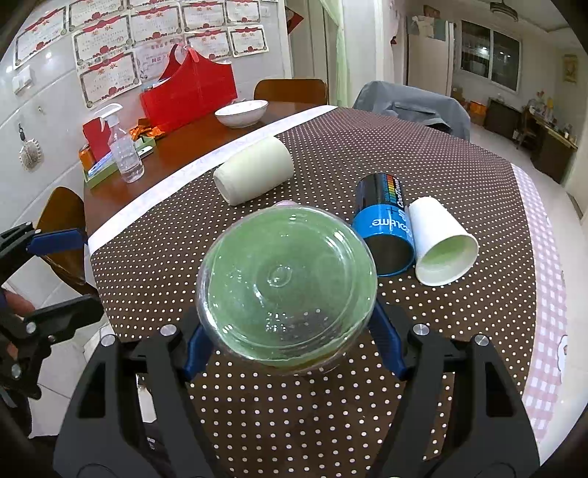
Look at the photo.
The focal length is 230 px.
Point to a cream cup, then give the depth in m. (254, 171), 0.298 m
